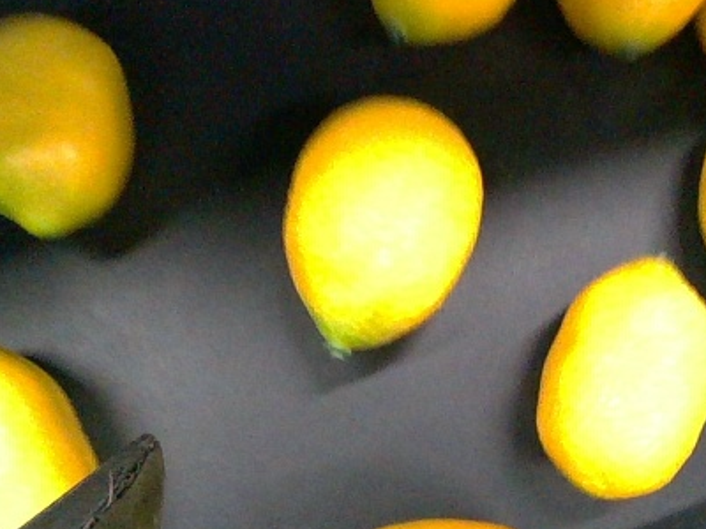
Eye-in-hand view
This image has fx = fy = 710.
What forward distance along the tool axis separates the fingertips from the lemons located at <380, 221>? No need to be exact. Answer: 4 in
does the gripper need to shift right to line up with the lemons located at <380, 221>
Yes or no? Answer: no
